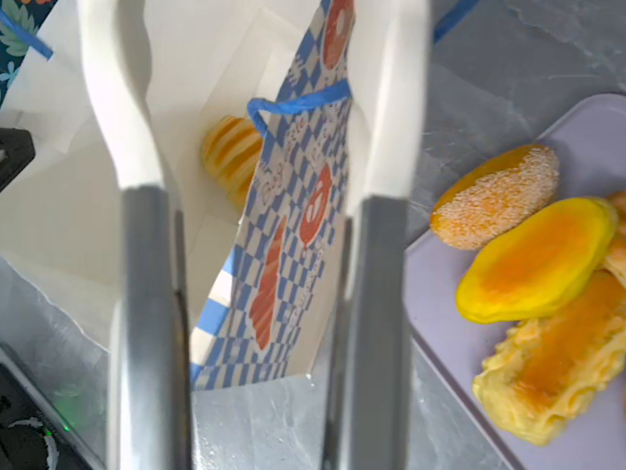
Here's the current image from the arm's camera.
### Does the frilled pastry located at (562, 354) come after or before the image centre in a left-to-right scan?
After

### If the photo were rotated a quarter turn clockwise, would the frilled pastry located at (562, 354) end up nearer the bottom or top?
Bottom

